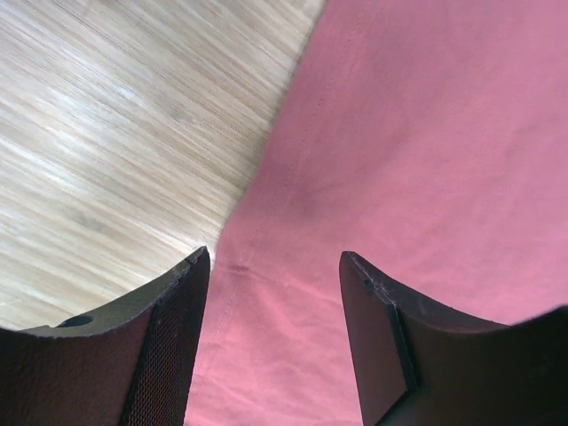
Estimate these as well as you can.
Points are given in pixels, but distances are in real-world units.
- distance the spot at (7, 242) to the spot at (305, 305): 15.6 cm
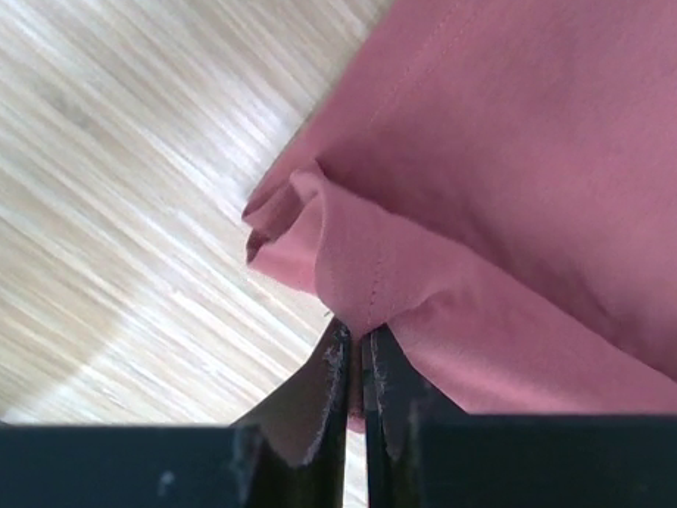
- distance the spot at (187, 413) to the spot at (256, 231): 10.8 cm
